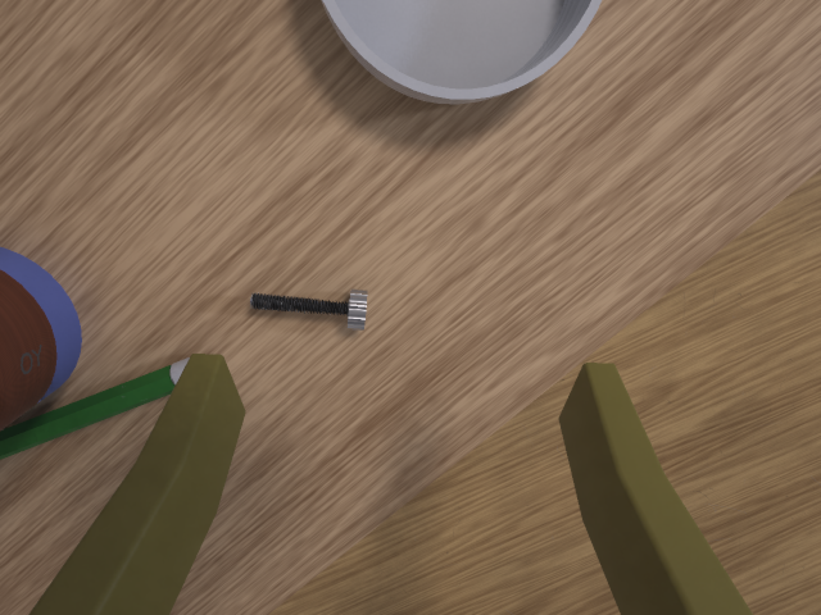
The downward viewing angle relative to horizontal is 73°.
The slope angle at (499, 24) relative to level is 0°.
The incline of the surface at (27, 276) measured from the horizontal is 90°.
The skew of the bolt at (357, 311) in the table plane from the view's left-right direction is 7°.
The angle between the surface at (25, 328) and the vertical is 0°.
